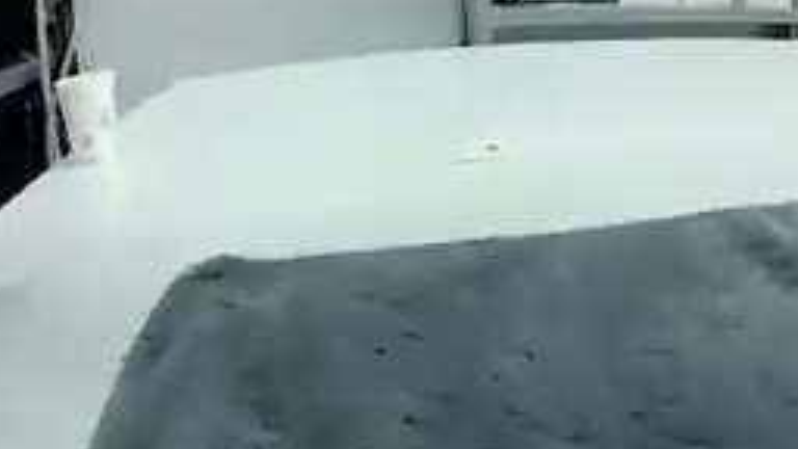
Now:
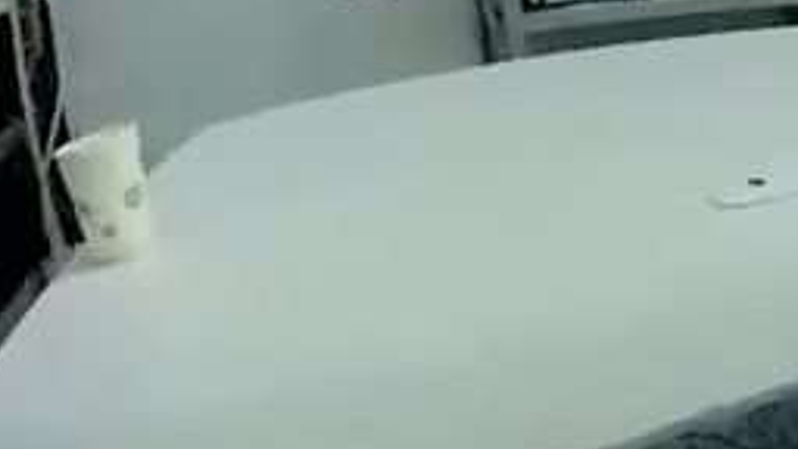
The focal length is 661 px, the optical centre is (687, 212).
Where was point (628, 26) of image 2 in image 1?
[592, 27]
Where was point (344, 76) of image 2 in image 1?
[330, 50]
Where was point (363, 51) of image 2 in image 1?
[350, 29]
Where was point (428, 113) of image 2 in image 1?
[335, 86]
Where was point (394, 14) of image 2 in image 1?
out of view
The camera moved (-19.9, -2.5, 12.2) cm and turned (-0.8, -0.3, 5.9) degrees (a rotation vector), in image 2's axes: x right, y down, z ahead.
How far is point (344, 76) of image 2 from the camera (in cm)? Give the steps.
Match in image 1: (330, 50)
Lens distortion: too large to triangulate
Depth by eye ≈ 222.1 cm
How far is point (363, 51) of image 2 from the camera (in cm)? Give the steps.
Match in image 1: (350, 29)
Lens distortion: too large to triangulate
Depth by eye ≈ 222.9 cm
